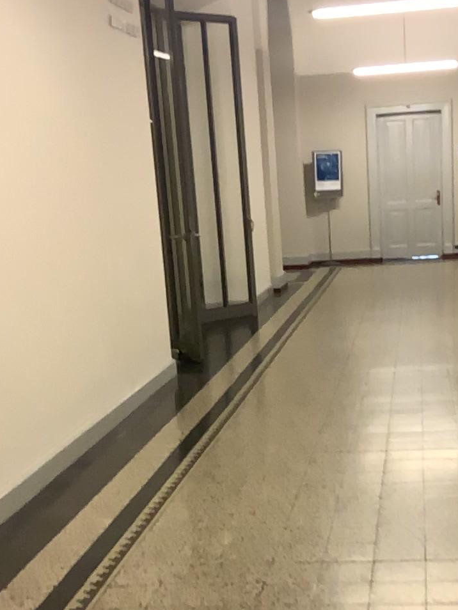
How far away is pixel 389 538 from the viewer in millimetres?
4006

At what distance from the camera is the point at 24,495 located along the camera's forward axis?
497cm

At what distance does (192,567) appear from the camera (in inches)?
152

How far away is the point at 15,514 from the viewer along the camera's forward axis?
473 centimetres
